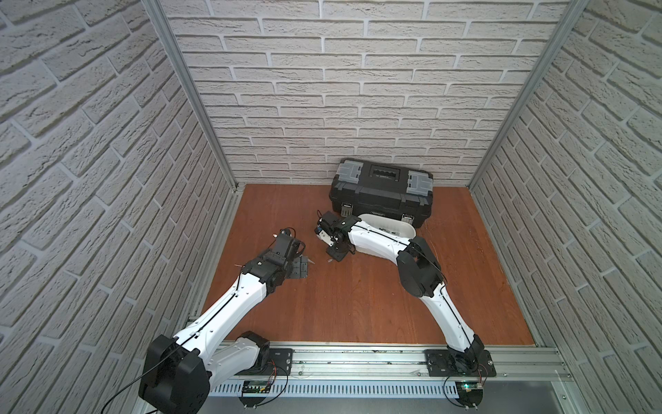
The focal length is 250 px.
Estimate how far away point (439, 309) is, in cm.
61.9
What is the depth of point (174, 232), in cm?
82.3
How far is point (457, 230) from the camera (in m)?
1.071
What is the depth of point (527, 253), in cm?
89.6
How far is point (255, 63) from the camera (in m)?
0.835
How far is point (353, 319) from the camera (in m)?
0.839
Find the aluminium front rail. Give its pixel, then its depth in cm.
(228, 361), 53.4 cm
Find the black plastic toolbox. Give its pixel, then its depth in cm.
(359, 187), 97.8 cm
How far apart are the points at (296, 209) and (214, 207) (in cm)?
35.6
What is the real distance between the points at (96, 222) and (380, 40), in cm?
89.9
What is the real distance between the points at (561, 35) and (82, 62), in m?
1.240
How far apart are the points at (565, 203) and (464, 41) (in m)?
0.583
